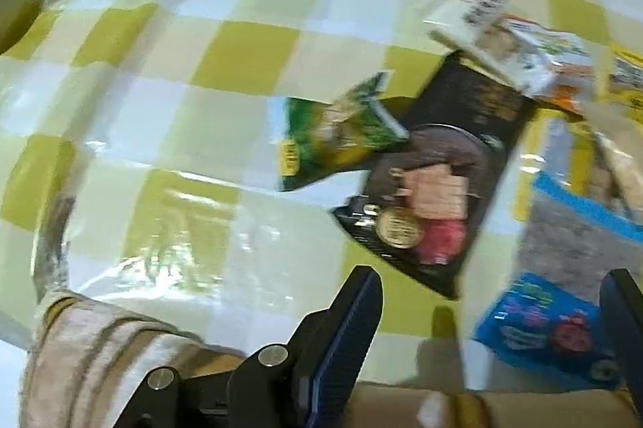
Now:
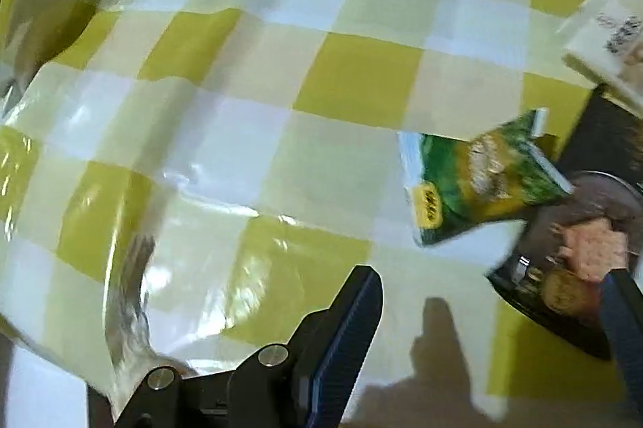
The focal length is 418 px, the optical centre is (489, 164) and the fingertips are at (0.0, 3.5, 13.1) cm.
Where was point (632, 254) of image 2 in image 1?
[472, 196]
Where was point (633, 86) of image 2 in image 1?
[491, 52]
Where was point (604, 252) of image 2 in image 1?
[442, 193]
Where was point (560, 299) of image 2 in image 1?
[395, 233]
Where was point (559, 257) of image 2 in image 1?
[396, 197]
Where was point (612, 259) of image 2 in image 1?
[451, 199]
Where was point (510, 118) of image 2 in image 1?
[363, 80]
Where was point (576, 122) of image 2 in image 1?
[427, 83]
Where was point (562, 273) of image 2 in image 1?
[398, 210]
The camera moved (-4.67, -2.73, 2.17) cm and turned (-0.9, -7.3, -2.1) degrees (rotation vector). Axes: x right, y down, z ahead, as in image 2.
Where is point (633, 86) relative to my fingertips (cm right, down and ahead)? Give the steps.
Match in image 1: (491, 52)
Lens distortion: too large to triangulate
Depth ≈ 22.4 cm
Right of the camera ≈ 8.1 cm
Down from the camera ≈ -4.4 cm
Offset = (right, down, depth) - fingertips = (8.1, -4.4, 22.4) - (0.0, 3.5, 13.1) = (8.1, -7.9, 9.3) cm
If I closed now, would that point be between the fingertips? no
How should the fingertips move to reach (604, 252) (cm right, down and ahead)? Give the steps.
Match in image 1: (442, 193)
Lens distortion: small
Corrected for the turn = (442, 193) rotated by (0.9, 7.3, 2.1) degrees = (495, 185)
Shift in x = 495 - 604 = -109 px
Pixels from centre = 495 - 489 = 6 px
Depth = (focal length · move right - pixels from centre · move ahead) / shift = (418 · (-4.67) - 6 · 2.17) / (-109) = (-1952.06 - 13.02) / (-109) = -1965.08 / (-109) = 18.0 cm
Right of the camera ≈ 5.1 cm
Down from the camera ≈ 4.0 cm
Offset = (right, down, depth) - fingertips = (5.1, 4.0, 18.0) - (0.0, 3.5, 13.1) = (5.1, 0.5, 4.9) cm
If I closed now, would that point be between the fingertips? no
